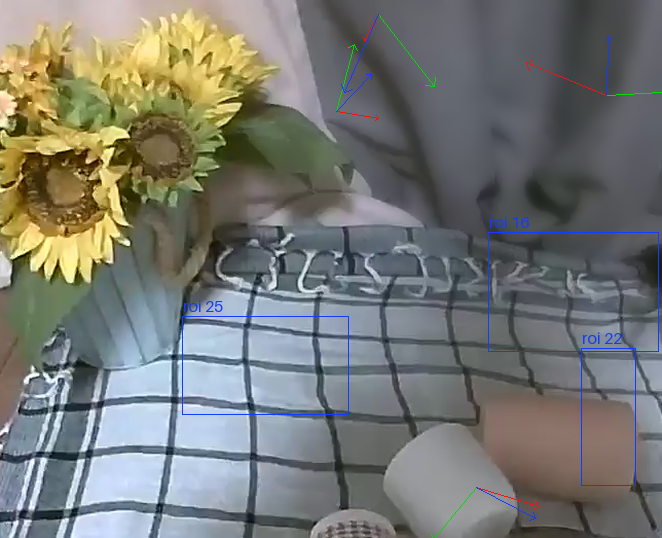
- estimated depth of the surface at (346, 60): 584 mm
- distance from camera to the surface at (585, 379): 522 mm
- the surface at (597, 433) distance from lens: 377 mm
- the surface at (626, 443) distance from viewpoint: 370 mm
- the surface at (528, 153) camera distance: 569 mm
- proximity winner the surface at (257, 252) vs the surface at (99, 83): The surface at (99, 83)
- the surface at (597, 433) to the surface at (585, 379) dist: 153 mm
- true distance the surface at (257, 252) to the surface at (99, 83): 265 mm
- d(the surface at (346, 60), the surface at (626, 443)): 411 mm
